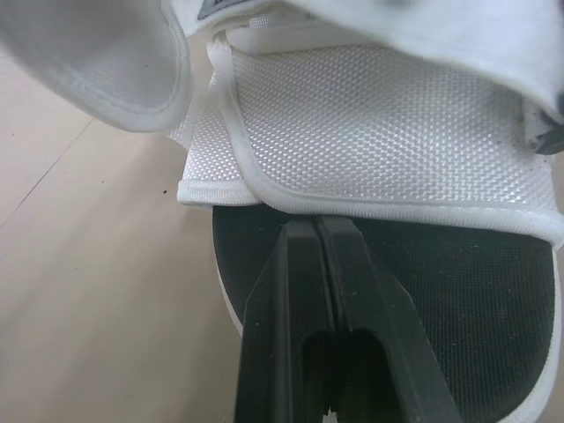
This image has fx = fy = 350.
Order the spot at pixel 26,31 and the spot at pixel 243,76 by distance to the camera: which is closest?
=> spot at pixel 26,31
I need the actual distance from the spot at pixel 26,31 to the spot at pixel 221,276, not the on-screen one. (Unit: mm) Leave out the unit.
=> 73
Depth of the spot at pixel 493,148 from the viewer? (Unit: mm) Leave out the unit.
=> 84
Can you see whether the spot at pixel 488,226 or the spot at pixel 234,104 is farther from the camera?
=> spot at pixel 234,104
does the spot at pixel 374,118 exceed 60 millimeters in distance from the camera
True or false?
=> True.
